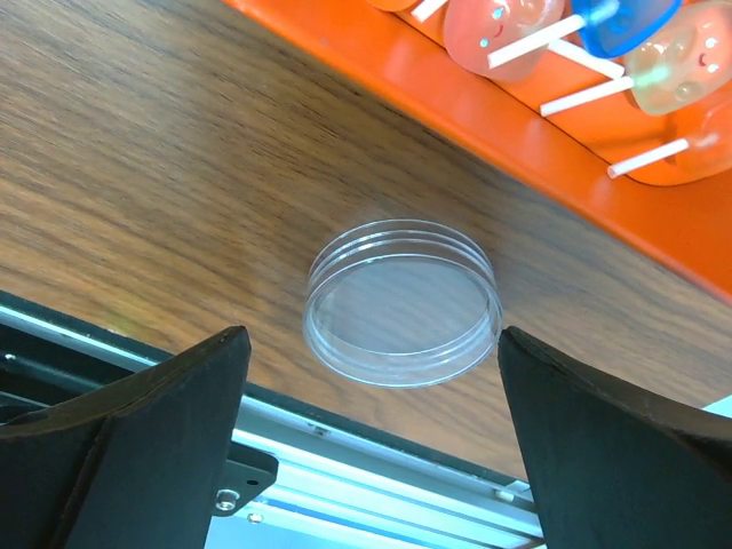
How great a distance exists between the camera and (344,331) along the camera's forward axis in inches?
6.54

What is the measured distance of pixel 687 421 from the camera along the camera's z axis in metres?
0.071

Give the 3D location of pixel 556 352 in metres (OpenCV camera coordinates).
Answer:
(0.047, 0.018, 0.116)

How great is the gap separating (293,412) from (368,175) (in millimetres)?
144

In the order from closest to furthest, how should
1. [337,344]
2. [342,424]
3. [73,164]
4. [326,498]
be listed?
1. [73,164]
2. [337,344]
3. [342,424]
4. [326,498]

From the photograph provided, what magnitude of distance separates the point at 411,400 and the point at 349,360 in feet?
0.160

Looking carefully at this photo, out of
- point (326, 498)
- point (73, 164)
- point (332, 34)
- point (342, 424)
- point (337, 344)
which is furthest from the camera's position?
point (326, 498)

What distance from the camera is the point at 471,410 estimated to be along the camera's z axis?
0.209 meters

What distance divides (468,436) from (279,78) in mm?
186

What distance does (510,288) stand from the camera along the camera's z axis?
0.516ft

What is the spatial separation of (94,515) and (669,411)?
0.097 m

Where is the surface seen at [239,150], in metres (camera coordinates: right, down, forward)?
(-0.037, -0.036, 0.122)

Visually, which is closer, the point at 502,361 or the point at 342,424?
the point at 502,361

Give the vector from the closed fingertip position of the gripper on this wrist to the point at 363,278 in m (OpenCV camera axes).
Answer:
(-0.003, -0.019, 0.000)

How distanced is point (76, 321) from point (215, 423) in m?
0.106

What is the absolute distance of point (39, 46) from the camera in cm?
10.4

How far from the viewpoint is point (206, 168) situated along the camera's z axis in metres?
0.125

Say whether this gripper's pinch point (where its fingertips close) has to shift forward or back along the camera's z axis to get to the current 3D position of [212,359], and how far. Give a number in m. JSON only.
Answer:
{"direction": "back", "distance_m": 0.032}

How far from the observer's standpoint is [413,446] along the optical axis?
25.3 cm

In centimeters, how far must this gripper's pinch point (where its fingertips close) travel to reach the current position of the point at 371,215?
4.0

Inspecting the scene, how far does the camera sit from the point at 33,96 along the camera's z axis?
112 mm

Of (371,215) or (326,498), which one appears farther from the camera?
(326,498)

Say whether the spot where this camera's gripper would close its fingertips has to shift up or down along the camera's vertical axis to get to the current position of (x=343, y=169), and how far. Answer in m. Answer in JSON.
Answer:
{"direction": "up", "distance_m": 0.049}

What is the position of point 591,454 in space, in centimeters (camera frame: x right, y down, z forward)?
(4.1, 3.3, 8.5)

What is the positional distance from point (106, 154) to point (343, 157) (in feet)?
0.214

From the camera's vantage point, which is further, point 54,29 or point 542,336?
point 542,336

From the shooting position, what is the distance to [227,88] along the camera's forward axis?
111 millimetres
